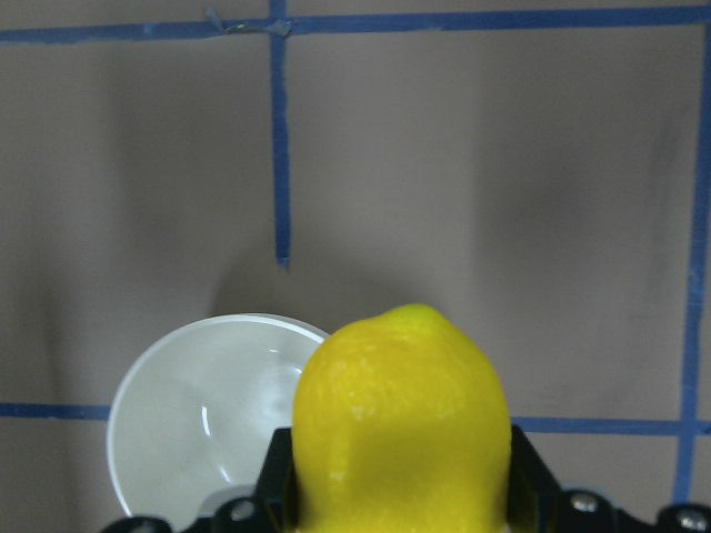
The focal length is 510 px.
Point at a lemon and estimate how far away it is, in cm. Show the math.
Location: (401, 432)
Opposite edges: (293, 418), (508, 418)
Apparent size = 508 - 293 = 215 px
Real size ≈ 6.1 cm
Distance from the camera = focal length · real size / apparent size = 510 · 6.1 / 215 = 14.5 cm
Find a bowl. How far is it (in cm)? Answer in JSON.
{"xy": [198, 405], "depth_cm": 31.7}
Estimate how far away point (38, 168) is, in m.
0.320
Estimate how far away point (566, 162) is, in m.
0.296
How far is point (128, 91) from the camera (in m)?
0.309
